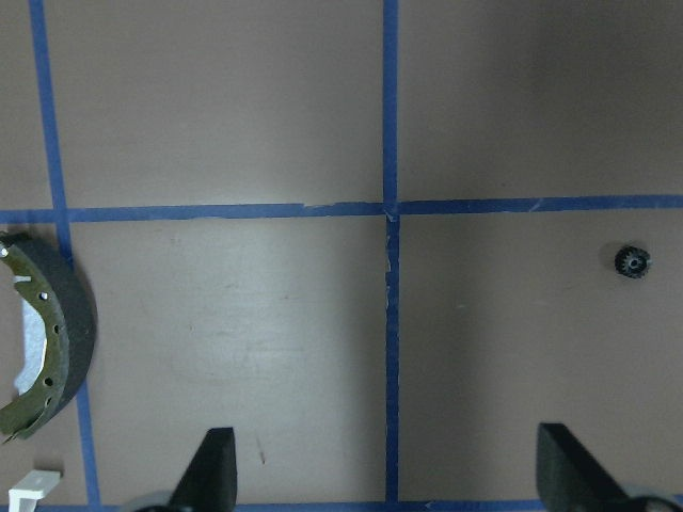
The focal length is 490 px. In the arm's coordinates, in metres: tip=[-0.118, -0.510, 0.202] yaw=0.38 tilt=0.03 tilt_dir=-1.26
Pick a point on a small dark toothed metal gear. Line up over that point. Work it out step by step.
Small dark toothed metal gear: pixel (632, 260)
Where the gripper would land: (363, 294)
Error right in the picture ≈ 0.195 m
Error up in the picture ≈ 0.023 m
Picture right, in the arm's axes = (cos(yaw), sin(yaw)) = (cos(0.38), sin(0.38)) = (0.929, 0.371)
Picture up, in the arm's axes = (-sin(yaw), cos(yaw)) = (-0.371, 0.929)
Move = error right × picture right + error up × picture up = 0.195 × (0.929, 0.371) + 0.023 × (-0.371, 0.929) = (0.173, 0.094) m
Goal = tip + move = (-0.118, -0.510) + (0.173, 0.094) = (0.055, -0.416) m
Length of the move = √(0.173² + 0.094²) = 0.197 m
Lined up before the move (within 0.02 m)? 0.197 ≥ 0.02, so no
